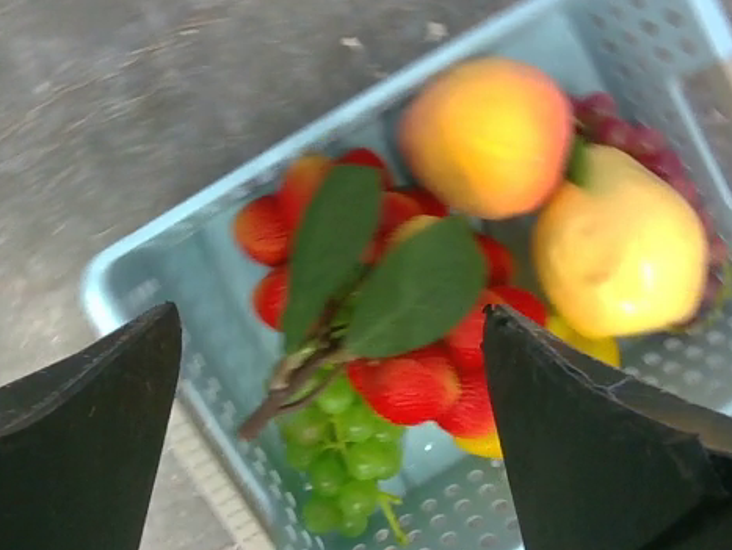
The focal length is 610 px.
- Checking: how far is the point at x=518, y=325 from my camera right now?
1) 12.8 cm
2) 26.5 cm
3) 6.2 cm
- 1
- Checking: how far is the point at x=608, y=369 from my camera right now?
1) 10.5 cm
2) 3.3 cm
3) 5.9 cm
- 1
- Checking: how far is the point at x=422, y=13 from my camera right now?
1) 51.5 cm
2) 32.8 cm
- 2
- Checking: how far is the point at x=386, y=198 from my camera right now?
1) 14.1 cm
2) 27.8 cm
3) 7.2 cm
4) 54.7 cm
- 2
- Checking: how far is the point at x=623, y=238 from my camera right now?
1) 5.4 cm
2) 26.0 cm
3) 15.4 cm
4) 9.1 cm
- 2
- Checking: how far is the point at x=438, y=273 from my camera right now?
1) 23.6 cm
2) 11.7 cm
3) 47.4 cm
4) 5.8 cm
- 1
